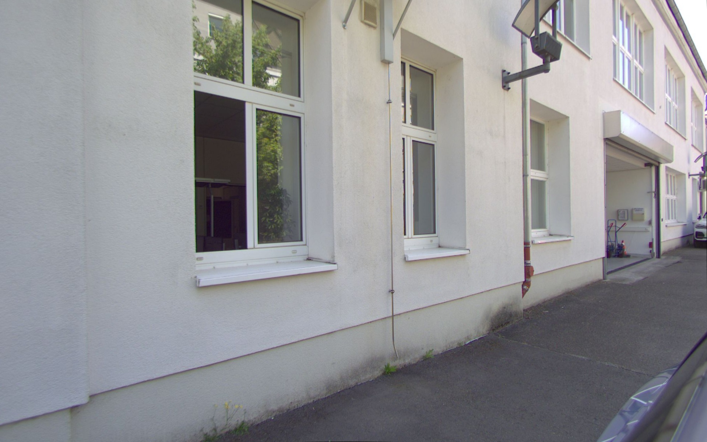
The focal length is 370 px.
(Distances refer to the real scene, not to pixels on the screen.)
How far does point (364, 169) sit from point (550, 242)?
448cm

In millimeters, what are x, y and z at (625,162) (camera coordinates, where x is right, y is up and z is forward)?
(9004, 1704, 11882)

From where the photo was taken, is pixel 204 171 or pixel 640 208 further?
pixel 640 208

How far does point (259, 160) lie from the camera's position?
122 inches

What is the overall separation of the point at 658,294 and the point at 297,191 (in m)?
7.06

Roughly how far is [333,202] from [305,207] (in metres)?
0.38

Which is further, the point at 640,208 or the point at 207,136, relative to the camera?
the point at 640,208

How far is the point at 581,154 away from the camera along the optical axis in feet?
24.3

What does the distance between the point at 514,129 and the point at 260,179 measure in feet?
13.0

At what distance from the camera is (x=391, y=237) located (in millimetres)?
3578

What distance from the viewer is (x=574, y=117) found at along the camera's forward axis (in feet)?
23.8

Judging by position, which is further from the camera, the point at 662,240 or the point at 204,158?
the point at 662,240

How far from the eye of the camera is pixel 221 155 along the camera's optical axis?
25.3 feet

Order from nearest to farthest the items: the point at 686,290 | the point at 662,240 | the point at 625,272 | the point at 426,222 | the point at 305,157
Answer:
the point at 305,157, the point at 426,222, the point at 686,290, the point at 625,272, the point at 662,240

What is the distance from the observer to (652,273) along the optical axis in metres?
9.21

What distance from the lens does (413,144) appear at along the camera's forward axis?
5.12 meters

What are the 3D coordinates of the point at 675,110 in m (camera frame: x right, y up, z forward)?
(13.83, 4.34, 15.47)

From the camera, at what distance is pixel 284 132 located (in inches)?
151

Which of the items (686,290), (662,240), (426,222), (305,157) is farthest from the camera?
(662,240)

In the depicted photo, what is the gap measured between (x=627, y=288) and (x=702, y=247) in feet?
36.5

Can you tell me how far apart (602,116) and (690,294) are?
3927 millimetres

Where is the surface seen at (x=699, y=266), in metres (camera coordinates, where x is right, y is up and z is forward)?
(9.64, -1.32, 10.06)

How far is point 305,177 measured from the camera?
344 cm
